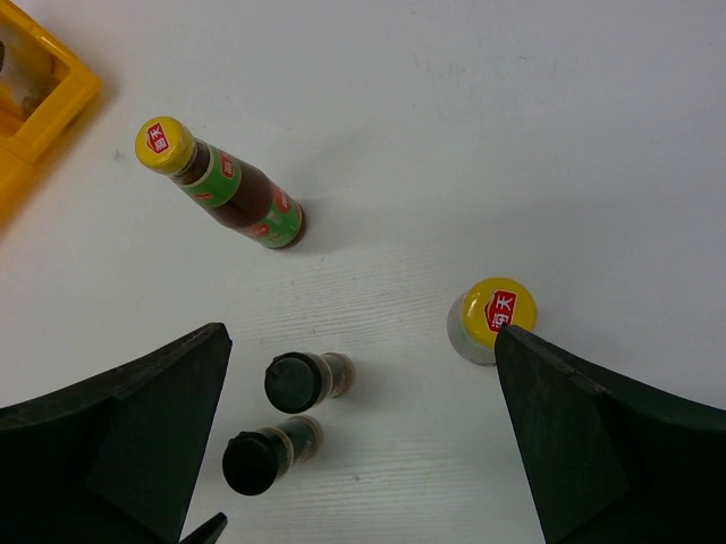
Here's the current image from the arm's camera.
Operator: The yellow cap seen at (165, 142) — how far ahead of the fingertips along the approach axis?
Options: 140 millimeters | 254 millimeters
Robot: 140 millimeters
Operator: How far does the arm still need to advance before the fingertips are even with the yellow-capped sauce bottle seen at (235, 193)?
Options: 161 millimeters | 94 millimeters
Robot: 161 millimeters
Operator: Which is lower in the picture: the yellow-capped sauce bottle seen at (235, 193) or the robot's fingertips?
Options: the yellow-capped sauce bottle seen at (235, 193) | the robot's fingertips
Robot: the robot's fingertips
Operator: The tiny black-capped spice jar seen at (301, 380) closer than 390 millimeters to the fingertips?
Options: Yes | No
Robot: Yes
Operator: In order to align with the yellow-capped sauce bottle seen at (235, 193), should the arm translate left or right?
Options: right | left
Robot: left
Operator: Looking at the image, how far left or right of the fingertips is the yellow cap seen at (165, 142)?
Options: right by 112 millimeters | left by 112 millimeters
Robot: left by 112 millimeters
